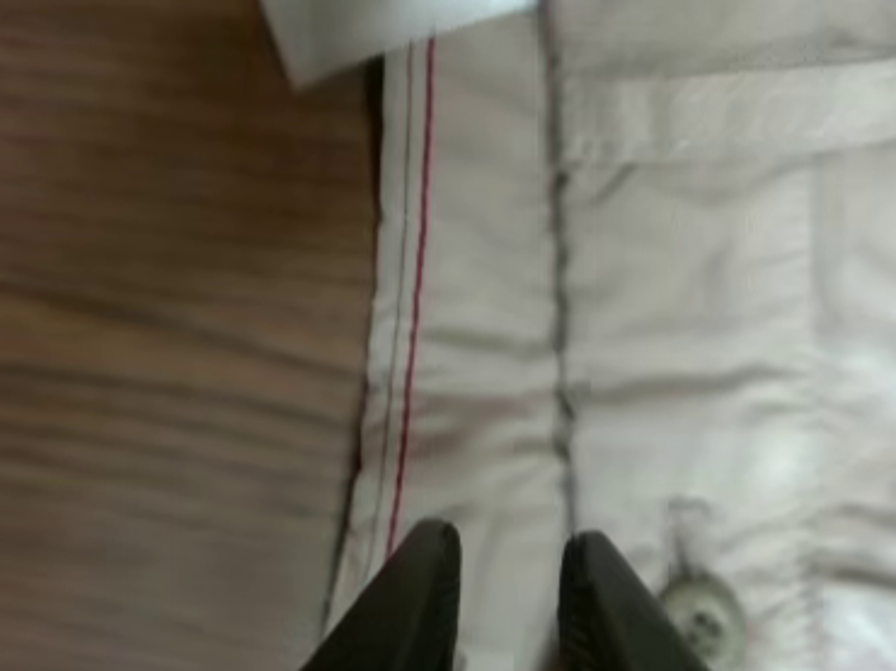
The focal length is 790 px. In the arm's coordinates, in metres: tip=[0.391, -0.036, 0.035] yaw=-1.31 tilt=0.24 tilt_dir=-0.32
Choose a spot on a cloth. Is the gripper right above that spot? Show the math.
Cloth: pixel (877, 265)
Spot straight below the gripper: (479, 427)
Gap right in the picture ≈ 0.066 m
Gap up in the picture ≈ 0.028 m
Picture right, in the arm's axes = (cos(yaw), sin(yaw)) = (cos(-1.31), sin(-1.31)) = (0.258, -0.966)
Picture up, in the arm's axes = (-sin(yaw), cos(yaw)) = (0.966, 0.258)
Move = gap right × picture right + gap up × picture up = 0.066 × (0.258, -0.966) + 0.028 × (0.966, 0.258) = (0.044, -0.057) m
New position = tip + move = (0.391, -0.036) + (0.044, -0.057) = (0.435, -0.093) m
Length of the move = √(0.044² + (-0.057)²) = 0.072 m
Lined up (within 0.02 m)? 0.072 ≥ 0.02, so no
